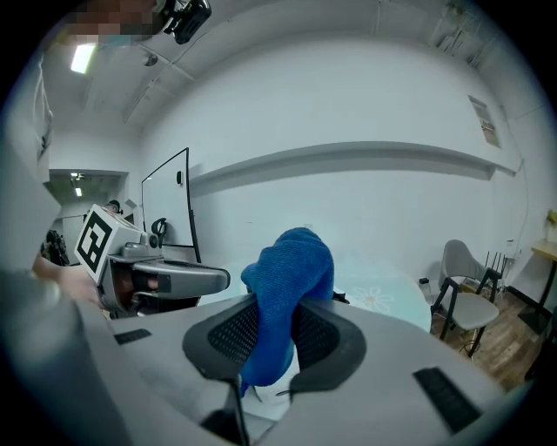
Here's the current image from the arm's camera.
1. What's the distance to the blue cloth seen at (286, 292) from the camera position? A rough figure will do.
8 centimeters.
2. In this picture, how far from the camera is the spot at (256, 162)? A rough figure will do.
101 centimeters.
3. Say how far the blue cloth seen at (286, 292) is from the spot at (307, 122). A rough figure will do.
107 centimeters.
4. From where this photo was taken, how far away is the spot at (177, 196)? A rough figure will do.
101 centimeters.
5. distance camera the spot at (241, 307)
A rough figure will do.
8 centimeters.
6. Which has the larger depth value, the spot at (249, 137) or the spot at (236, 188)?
The spot at (236, 188).
